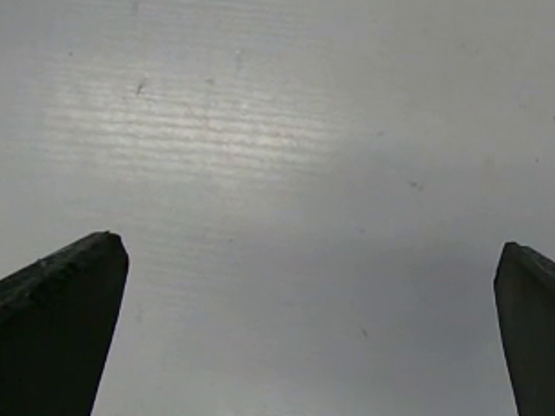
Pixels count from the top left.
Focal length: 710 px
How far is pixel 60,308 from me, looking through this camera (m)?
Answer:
0.122 m
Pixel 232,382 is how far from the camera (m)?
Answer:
0.353 m
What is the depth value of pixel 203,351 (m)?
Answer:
0.353 m
